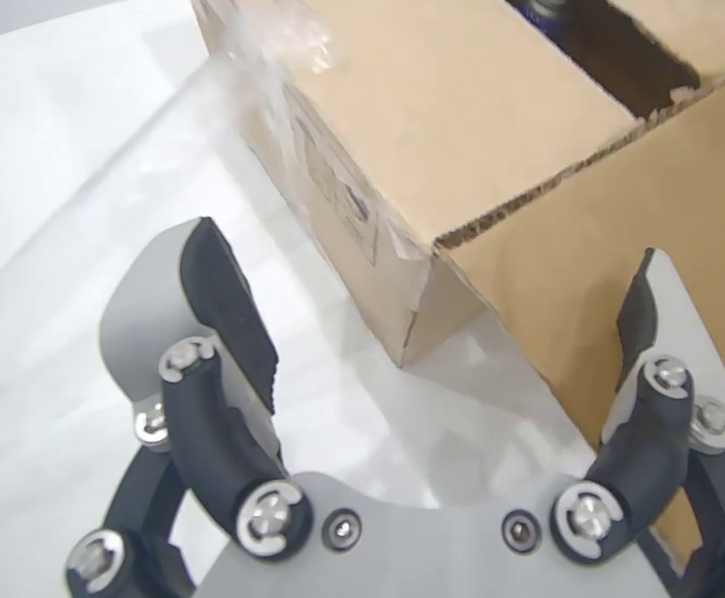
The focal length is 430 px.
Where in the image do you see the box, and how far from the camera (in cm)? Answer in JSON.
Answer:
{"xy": [405, 57], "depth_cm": 16.5}

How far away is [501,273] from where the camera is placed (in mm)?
130

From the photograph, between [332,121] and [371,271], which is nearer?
[332,121]

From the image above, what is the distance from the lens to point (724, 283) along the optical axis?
0.426ft

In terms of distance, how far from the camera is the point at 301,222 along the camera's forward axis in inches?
12.25

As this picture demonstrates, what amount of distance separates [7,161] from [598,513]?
428 mm

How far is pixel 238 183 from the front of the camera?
0.331 meters

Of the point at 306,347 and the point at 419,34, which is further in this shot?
the point at 306,347

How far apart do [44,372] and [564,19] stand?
41.4cm

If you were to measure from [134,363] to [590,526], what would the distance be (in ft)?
0.273

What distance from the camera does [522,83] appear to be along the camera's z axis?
0.529 ft

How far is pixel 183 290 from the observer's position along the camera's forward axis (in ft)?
0.289

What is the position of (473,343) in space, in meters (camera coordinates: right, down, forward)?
(0.073, 0.030, 0.282)

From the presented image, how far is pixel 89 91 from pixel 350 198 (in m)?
0.323

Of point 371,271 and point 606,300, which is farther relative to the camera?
point 371,271

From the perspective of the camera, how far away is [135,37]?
15.20 inches

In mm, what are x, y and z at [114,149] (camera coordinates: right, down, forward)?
(-192, -115, 341)

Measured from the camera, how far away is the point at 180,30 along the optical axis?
390 mm
